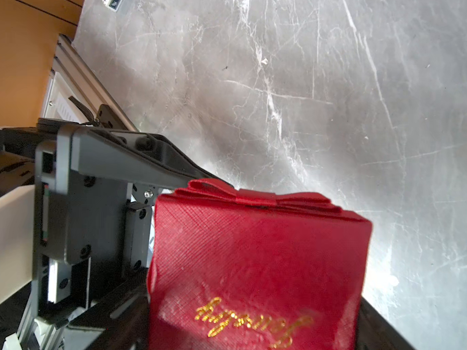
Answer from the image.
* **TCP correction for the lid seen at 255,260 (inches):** 0 to the right and 1 up
